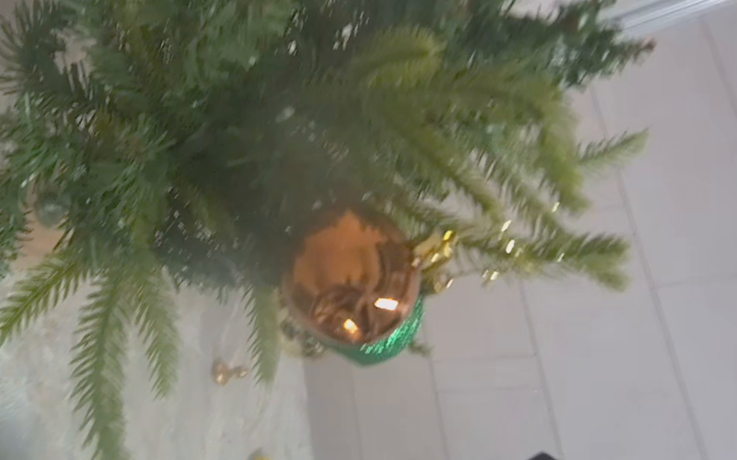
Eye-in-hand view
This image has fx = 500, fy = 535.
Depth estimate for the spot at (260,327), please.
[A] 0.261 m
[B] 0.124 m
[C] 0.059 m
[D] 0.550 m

[A] 0.261 m

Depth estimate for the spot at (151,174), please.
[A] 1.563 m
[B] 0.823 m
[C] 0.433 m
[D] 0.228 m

[D] 0.228 m

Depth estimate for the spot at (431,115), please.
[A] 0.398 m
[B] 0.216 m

[B] 0.216 m

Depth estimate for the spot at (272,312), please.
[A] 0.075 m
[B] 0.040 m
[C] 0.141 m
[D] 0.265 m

[D] 0.265 m

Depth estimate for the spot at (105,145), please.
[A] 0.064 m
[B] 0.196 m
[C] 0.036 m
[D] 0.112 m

[B] 0.196 m

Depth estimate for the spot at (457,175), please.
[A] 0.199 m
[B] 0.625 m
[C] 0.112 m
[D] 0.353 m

[A] 0.199 m

